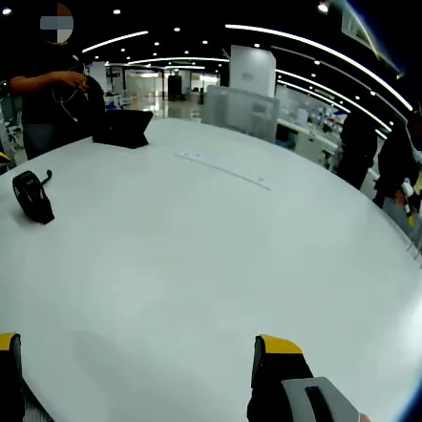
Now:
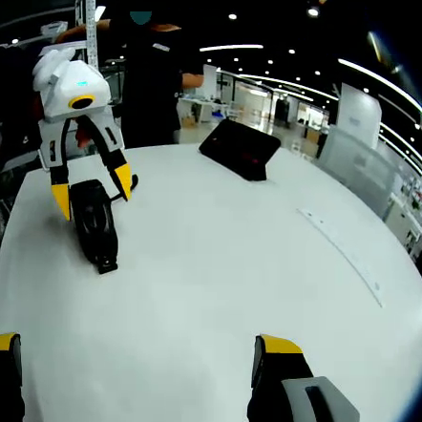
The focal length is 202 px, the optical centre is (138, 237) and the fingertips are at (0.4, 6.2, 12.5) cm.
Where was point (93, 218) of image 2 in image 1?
[32, 189]
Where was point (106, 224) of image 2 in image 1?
[41, 195]
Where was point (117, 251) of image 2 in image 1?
[51, 211]
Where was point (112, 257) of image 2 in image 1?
[49, 213]
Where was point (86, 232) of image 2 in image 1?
[29, 200]
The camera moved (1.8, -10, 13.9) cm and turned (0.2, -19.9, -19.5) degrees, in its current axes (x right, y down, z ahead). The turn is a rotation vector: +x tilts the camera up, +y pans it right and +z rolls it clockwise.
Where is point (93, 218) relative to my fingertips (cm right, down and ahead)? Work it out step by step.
Match in image 1: (32, 189)
Lens distortion: too large to triangulate
Depth by eye ≈ 23.0 cm
Right of the camera = (x - centre x) * depth / focal length = (93 - 138) * 23.0 / 202 = -5.1 cm
Down from the camera = (y - centre y) * depth / focal length = (218 - 237) * 23.0 / 202 = -2.2 cm
Offset = (right, down, depth) - fingertips = (-5.1, -2.2, 23.0) - (0.4, 6.2, 12.5) = (-5.5, -8.4, 10.5) cm
If I closed now, would that point be between the fingertips? no
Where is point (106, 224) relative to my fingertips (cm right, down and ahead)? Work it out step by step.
Match in image 1: (41, 195)
Lens distortion: too large to triangulate
Depth by eye ≈ 23.1 cm
Right of the camera = (x - centre x) * depth / focal length = (106 - 138) * 23.1 / 202 = -3.7 cm
Down from the camera = (y - centre y) * depth / focal length = (224 - 237) * 23.1 / 202 = -1.5 cm
Offset = (right, down, depth) - fingertips = (-3.7, -1.5, 23.1) - (0.4, 6.2, 12.5) = (-4.1, -7.7, 10.6) cm
If I closed now, would that point be between the fingertips? no
